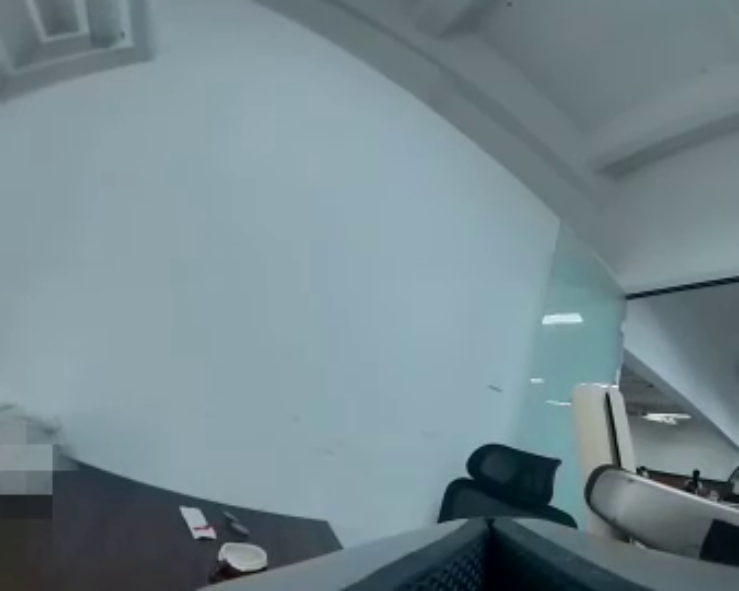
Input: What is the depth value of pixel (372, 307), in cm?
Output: Around 136.4 cm.
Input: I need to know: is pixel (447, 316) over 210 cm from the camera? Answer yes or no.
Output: No
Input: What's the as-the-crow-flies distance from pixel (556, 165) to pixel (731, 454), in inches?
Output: Straight line: 181.3 in.
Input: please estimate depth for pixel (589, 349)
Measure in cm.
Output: It's about 173.2 cm away.
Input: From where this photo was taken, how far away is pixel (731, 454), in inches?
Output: It's 91.9 in away.
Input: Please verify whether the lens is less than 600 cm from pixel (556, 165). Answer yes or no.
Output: Yes
